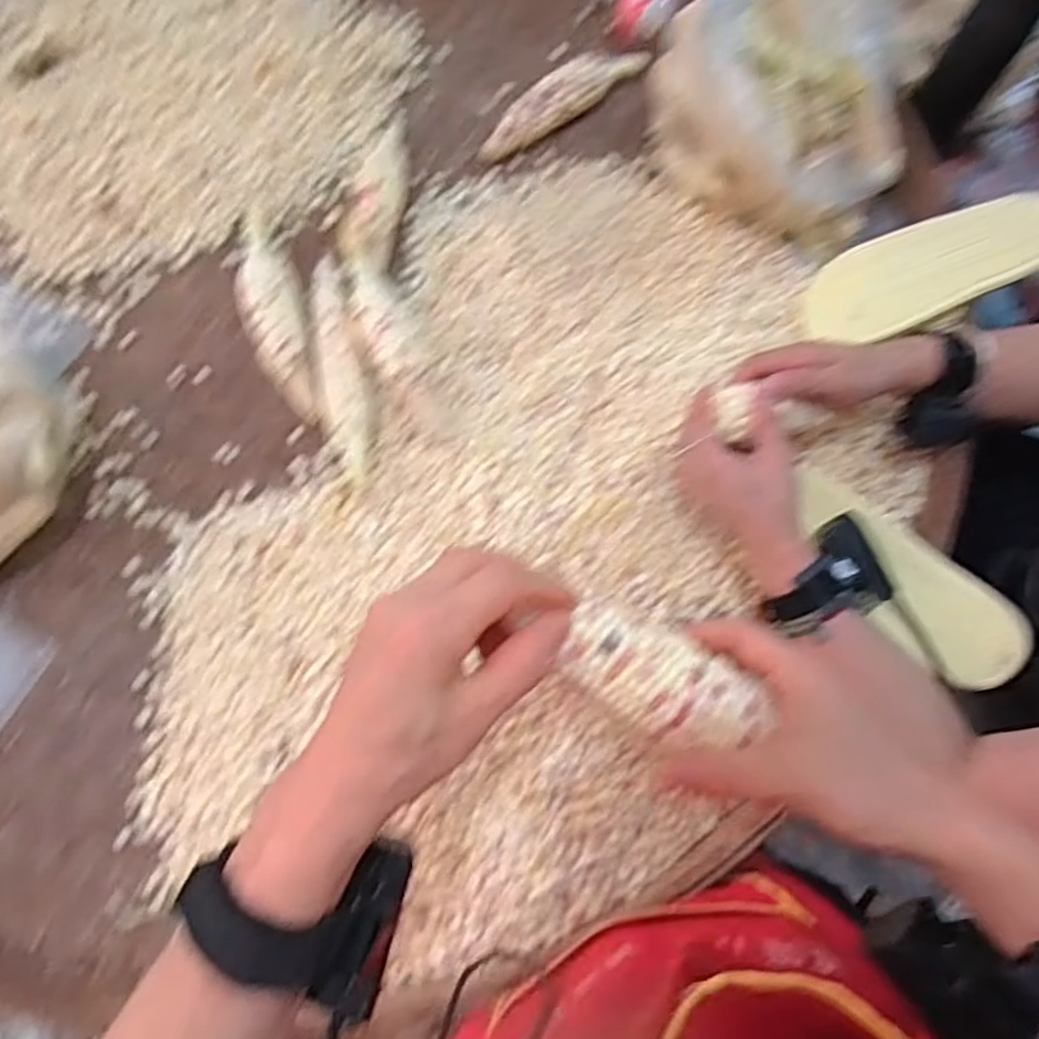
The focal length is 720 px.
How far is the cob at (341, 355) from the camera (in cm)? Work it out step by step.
Edges: (322, 257), (360, 483)
Physical size ≈ 21.6 cm
Size in the image = sqrt((360 - 322)^2 + (483 - 257)^2) = 229 px
Depth = focal length * physical size / size in the image = 720 * 21.6 / 229 = 67.9 cm
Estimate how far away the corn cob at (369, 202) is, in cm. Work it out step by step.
Edges: (398, 112), (360, 267)
Physical size ≈ 16.5 cm
Size in the image = sqrt((398 - 360)^2 + (267 - 112)^2) = 160 px
Depth = focal length * physical size / size in the image = 720 * 16.5 / 160 = 74.2 cm
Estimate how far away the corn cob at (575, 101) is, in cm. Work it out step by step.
Edges: (481, 161), (645, 52)
Physical size ≈ 21.7 cm
Size in the image = sqrt((645 - 481)^2 + (161 - 52)^2) = 197 px
Depth = focal length * physical size / size in the image = 720 * 21.7 / 197 = 79.3 cm
